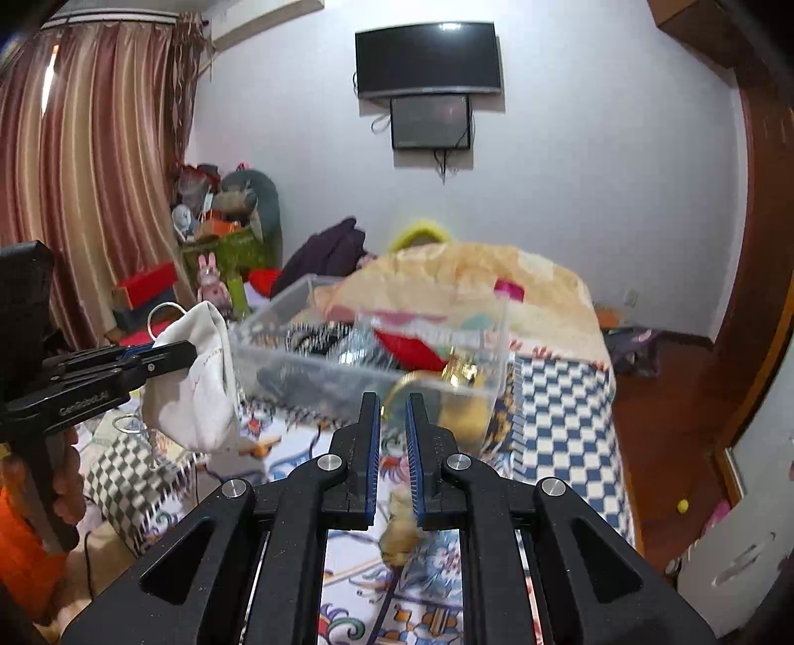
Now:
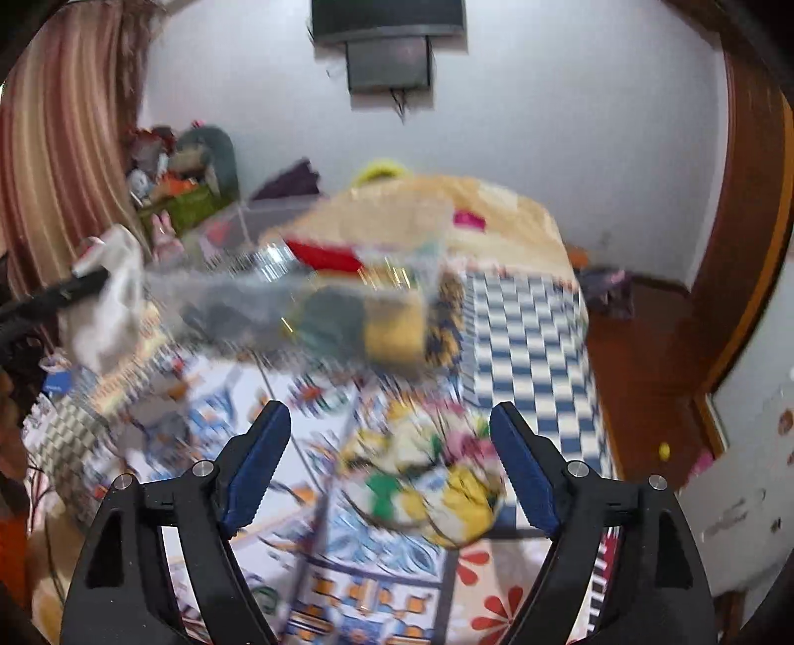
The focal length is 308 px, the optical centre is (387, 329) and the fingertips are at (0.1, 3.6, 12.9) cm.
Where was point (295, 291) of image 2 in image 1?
[379, 378]
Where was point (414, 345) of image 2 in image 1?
[479, 429]
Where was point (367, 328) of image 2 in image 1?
[442, 414]
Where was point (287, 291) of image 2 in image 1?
[370, 377]
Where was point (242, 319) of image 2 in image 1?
[325, 394]
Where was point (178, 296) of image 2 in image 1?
[260, 365]
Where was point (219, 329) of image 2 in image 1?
[297, 397]
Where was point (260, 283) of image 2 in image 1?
[343, 366]
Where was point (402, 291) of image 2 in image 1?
[473, 385]
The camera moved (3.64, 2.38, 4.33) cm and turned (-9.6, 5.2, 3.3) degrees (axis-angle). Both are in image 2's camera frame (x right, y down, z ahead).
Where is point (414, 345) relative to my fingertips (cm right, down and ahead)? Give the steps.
Same point in image 1: (479, 429)
Lens distortion: too large to triangulate
Depth ≈ 18.6 cm
Right of the camera = (x − centre x) × depth ÷ focal length = (414 − 387) × 18.6 ÷ 308 = 1.6 cm
Down from the camera = (y − centre y) × depth ÷ focal length = (345 − 329) × 18.6 ÷ 308 = 1.0 cm
Offset = (right, down, depth) − fingertips = (1.6, 1.0, 18.6) − (0.1, 3.6, 12.9) = (1.5, -2.6, 5.7) cm
Between the fingers? no
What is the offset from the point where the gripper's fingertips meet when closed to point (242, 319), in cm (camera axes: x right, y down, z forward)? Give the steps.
Same point in image 1: (325, 394)
Lens distortion: too large to triangulate
Depth ≈ 21.2 cm
Right of the camera ≈ -10.8 cm
Down from the camera ≈ -0.7 cm
Offset = (right, down, depth) − fingertips = (-10.8, -0.7, 21.2) − (0.1, 3.6, 12.9) = (-10.9, -4.3, 8.3) cm
Between the fingers? no
